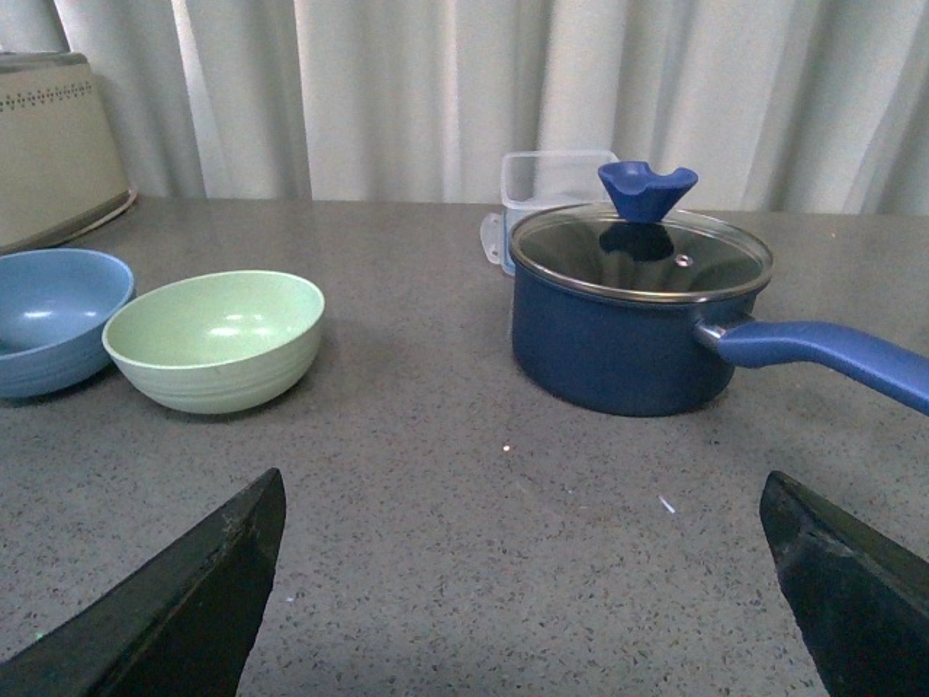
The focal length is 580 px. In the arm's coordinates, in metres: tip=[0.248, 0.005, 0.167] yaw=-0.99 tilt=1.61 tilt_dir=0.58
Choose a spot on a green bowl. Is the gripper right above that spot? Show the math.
Green bowl: pixel (218, 341)
Spot straight below the gripper: below the image
Gap right in the image ≈ -0.197 m
Gap up in the image ≈ 0.308 m
Image right, in the arm's axes = (cos(yaw), sin(yaw)) = (cos(-0.99), sin(-0.99)) = (0.549, -0.836)
Image up, in the arm's axes = (-sin(yaw), cos(yaw)) = (0.836, 0.549)
Move = gap right × image right + gap up × image up = -0.197 × (0.549, -0.836) + 0.308 × (0.836, 0.549) = (0.149, 0.334) m
Goal = tip + move = (0.248, 0.005) + (0.149, 0.334) = (0.397, 0.339) m
Distance to move = √(0.149² + 0.334²) = 0.366 m
Lined up (within 0.02 m)? 0.366 ≥ 0.02, so no
